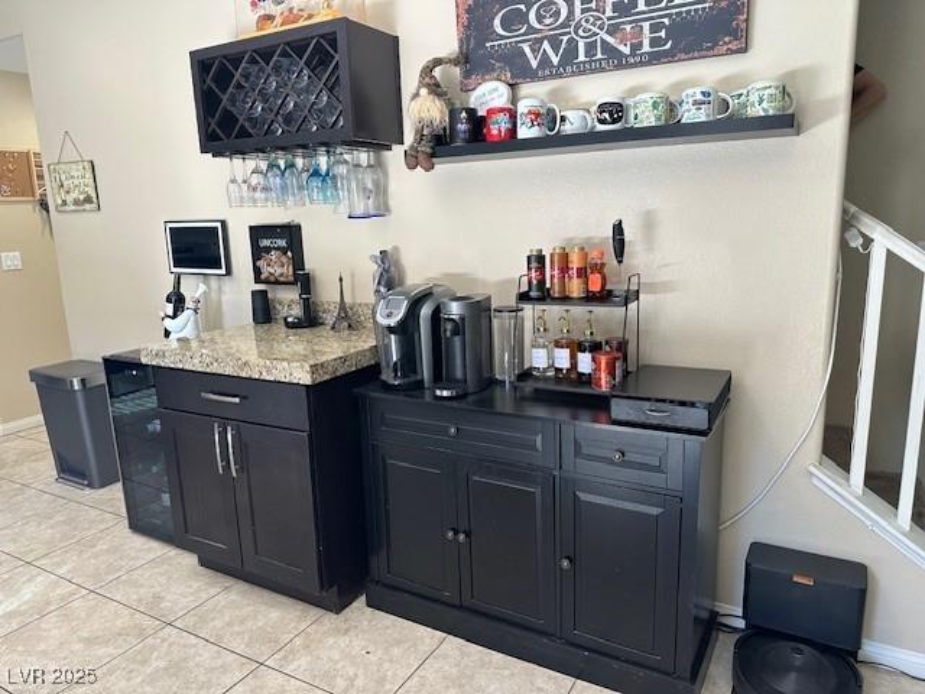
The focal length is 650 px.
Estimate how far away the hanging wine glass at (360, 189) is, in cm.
265.2
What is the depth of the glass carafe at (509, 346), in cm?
223.6
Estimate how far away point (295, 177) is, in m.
2.722
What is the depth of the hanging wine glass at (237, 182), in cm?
282.2
